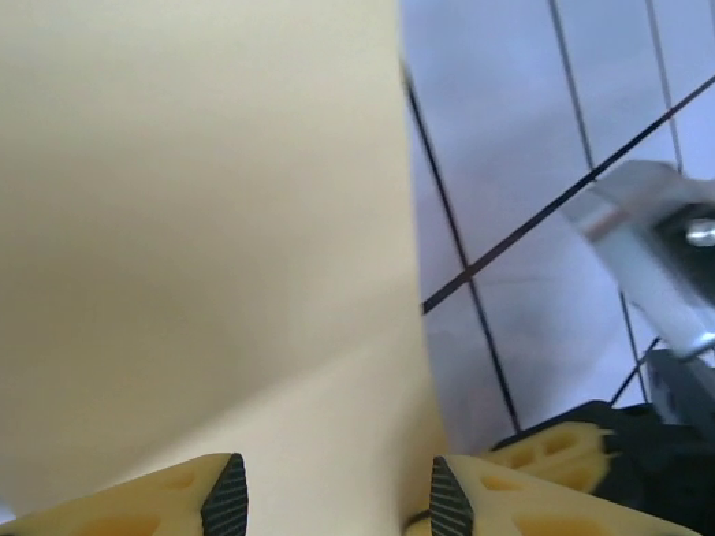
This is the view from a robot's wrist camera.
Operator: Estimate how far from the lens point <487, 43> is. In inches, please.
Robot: 7.7 in
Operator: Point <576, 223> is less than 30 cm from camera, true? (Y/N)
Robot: Y
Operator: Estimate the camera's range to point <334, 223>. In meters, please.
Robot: 0.148 m
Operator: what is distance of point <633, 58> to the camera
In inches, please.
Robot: 10.9 in
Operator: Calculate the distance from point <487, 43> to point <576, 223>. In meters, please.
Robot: 0.100 m
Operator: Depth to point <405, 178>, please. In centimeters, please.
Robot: 16.6 cm
